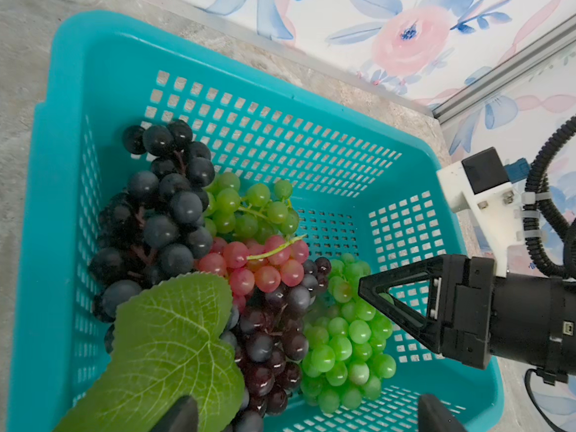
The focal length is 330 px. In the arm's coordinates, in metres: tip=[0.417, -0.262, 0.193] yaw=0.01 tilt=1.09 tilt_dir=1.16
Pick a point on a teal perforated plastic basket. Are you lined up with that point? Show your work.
Teal perforated plastic basket: pixel (130, 74)
Where the gripper would land if it went straight down: (145, 404)
Error right in the picture ~ -0.064 m
Error up in the picture ~ 0.160 m
Picture right, in the arm's axes = (cos(yaw), sin(yaw)) = (cos(0.01), sin(0.01)) = (1.000, 0.010)
Picture up, in the arm's axes = (-sin(yaw), cos(yaw)) = (-0.010, 1.000)
Move = error right * picture right + error up * picture up = -0.064 * (1.000, 0.010) + 0.160 * (-0.010, 1.000) = (-0.066, 0.159) m
Goal = tip + move = (0.417, -0.262) + (-0.066, 0.159) = (0.351, -0.103) m
Length of the move = sqrt((-0.066)**2 + 0.159**2) = 0.172 m
Lined up (within 0.02 m)? 0.172 >= 0.02, so no
